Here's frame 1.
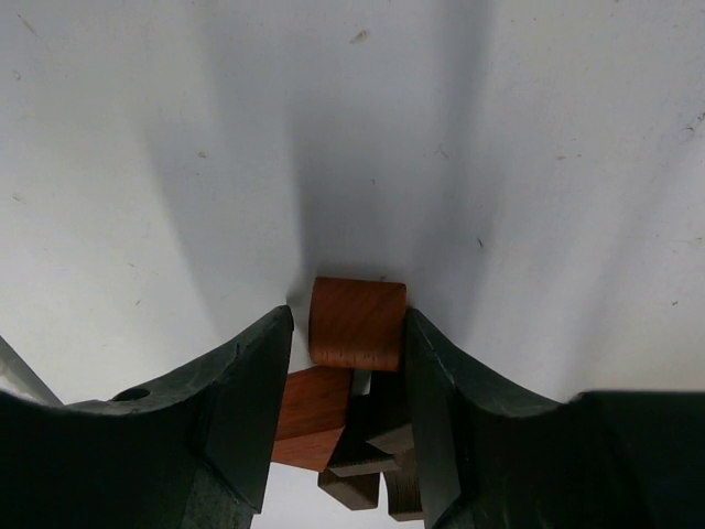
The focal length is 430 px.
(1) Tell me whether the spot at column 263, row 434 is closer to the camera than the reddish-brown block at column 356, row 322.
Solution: yep
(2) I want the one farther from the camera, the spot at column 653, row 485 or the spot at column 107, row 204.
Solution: the spot at column 107, row 204
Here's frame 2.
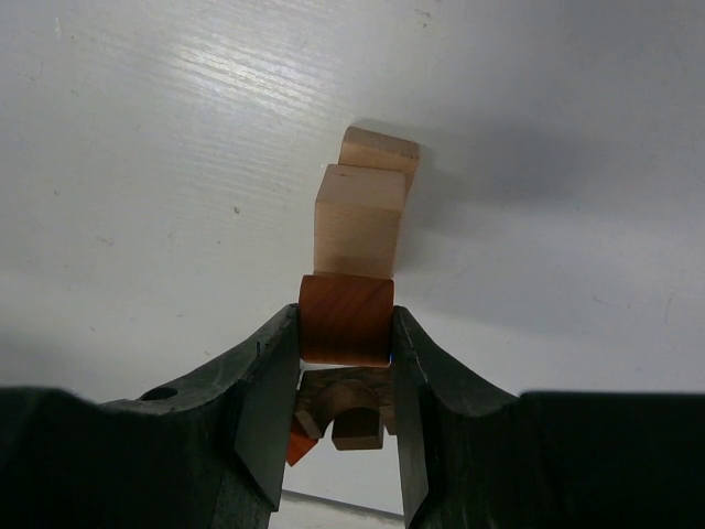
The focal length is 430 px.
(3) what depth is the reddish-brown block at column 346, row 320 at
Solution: 14.0 centimetres
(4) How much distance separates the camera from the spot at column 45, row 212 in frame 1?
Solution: 13.6 centimetres
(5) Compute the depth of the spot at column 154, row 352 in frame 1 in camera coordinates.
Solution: 18.2 centimetres
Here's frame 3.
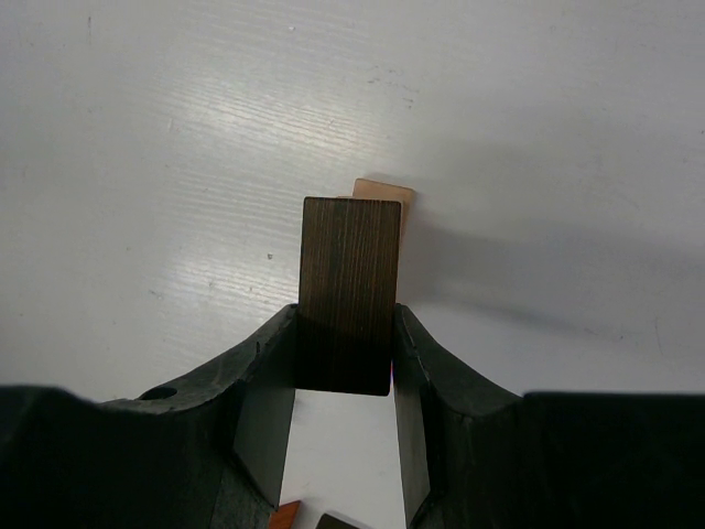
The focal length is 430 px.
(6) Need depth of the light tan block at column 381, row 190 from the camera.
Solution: 22.2 centimetres
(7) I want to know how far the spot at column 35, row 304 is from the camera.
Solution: 27.1 centimetres
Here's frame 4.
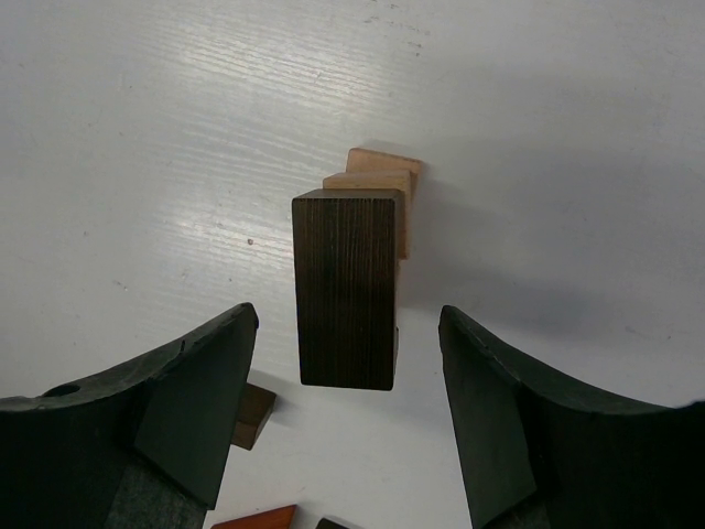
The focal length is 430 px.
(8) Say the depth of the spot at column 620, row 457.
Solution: 4.9 centimetres
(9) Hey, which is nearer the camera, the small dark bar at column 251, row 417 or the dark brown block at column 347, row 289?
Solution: the dark brown block
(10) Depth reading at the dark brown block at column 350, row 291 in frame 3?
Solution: 13.2 centimetres
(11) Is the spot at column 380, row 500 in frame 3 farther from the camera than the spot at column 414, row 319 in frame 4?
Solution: yep
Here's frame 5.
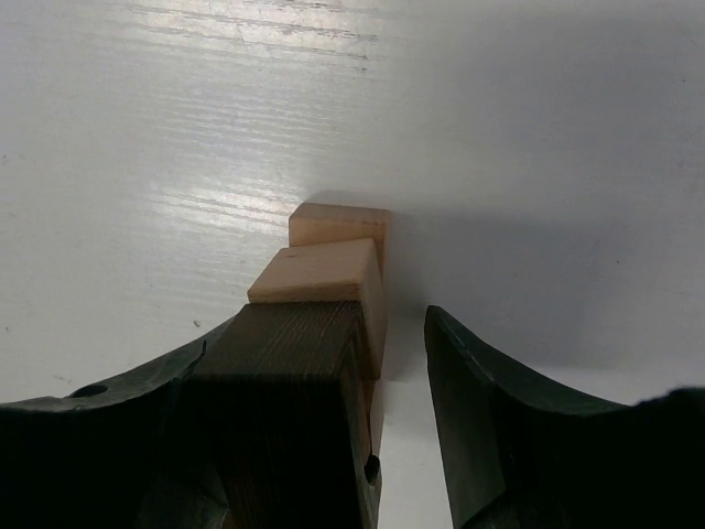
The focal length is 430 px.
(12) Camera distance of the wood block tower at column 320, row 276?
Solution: 10.6 centimetres
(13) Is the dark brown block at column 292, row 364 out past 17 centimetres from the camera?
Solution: nope
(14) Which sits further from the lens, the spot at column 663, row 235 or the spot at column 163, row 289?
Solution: the spot at column 163, row 289
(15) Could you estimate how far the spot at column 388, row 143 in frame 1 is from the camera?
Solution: 10.7 centimetres
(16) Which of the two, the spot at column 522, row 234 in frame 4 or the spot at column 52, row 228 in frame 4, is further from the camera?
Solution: the spot at column 52, row 228 in frame 4
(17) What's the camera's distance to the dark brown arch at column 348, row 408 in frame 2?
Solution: 27.2 centimetres
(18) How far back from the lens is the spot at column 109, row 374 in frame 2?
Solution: 29.3 centimetres
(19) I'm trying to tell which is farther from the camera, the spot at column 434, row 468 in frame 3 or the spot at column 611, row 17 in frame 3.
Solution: the spot at column 611, row 17 in frame 3
